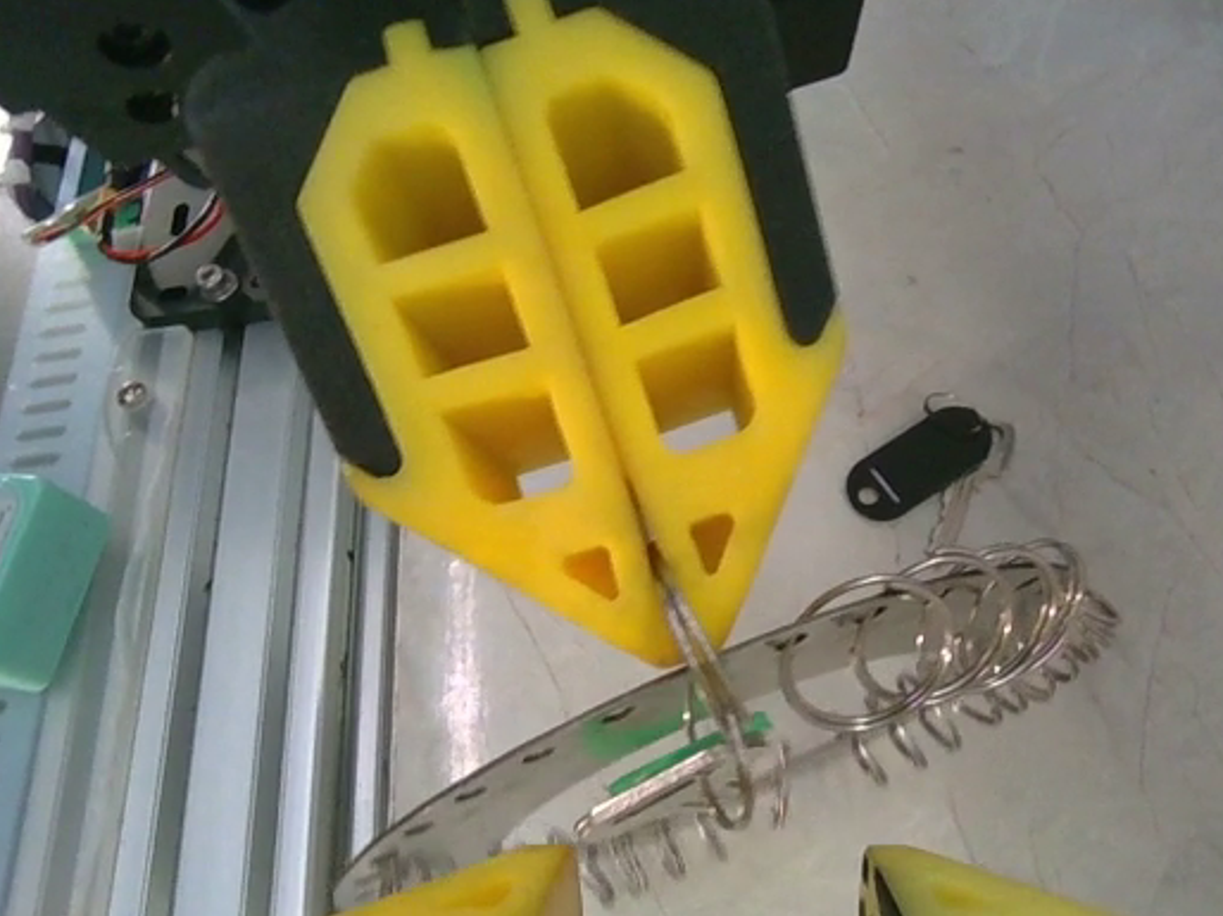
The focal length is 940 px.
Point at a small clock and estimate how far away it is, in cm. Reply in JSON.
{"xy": [32, 541], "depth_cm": 27.5}
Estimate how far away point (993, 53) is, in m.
0.352
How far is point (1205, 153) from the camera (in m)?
0.324
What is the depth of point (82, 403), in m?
0.330
